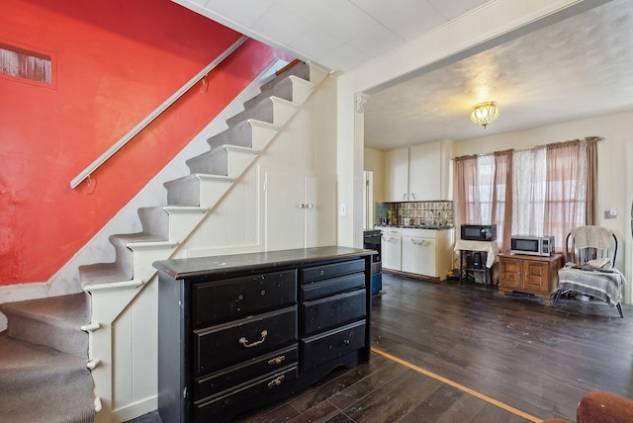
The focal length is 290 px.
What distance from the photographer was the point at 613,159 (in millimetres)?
3879

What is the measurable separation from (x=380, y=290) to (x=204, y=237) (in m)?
3.03

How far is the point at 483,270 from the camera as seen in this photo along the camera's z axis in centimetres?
485

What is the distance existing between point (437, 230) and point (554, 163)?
194 cm

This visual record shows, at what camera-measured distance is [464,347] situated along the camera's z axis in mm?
2584

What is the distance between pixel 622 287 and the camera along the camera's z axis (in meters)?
3.83

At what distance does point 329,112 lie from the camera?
267cm

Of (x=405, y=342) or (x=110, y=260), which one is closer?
(x=110, y=260)

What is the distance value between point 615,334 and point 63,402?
4.46 metres

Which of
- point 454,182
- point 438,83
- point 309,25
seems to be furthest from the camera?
point 454,182

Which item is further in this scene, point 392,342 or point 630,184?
point 630,184

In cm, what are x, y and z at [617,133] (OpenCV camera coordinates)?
(406, -105, 387)

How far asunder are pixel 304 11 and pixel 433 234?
421 cm

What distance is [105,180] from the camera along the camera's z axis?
7.23 feet

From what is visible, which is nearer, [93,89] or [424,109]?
[93,89]

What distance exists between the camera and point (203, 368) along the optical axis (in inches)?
58.0

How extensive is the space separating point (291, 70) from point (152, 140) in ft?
4.72

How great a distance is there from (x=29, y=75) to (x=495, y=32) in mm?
3022

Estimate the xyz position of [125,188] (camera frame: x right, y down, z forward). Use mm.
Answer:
(-1532, -186, 2295)

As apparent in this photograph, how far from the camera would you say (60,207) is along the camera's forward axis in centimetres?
204

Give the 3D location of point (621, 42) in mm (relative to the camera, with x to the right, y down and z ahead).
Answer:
(2409, -1331, 2264)

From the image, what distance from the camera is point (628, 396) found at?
6.25ft

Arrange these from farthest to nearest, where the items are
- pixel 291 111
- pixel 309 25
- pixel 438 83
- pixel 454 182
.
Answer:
pixel 454 182 > pixel 438 83 > pixel 291 111 > pixel 309 25
